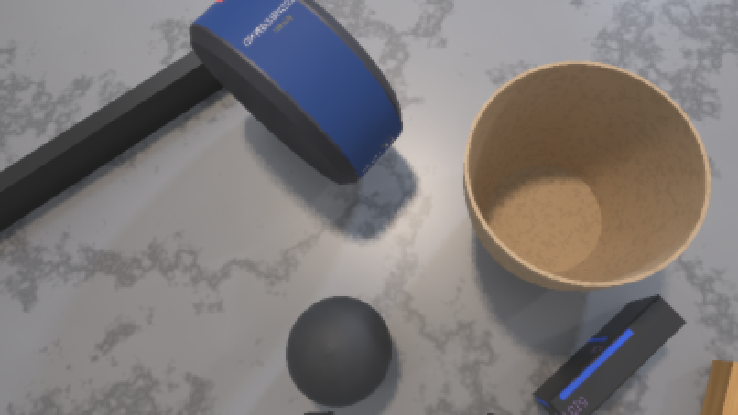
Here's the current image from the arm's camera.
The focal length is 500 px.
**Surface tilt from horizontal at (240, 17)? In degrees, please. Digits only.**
12

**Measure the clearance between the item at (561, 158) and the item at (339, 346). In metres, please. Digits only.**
0.047

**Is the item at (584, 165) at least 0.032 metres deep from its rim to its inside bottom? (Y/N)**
Y

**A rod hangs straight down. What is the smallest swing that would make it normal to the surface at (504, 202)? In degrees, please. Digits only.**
0

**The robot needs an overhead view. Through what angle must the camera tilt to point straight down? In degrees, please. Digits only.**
17

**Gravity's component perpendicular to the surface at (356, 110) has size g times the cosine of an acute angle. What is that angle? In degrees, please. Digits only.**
57

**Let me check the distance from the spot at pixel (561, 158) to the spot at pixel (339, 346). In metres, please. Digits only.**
0.123

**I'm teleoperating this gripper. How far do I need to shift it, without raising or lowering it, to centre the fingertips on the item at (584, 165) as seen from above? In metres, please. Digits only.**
0.091

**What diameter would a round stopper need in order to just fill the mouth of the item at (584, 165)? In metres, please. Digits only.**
0.072

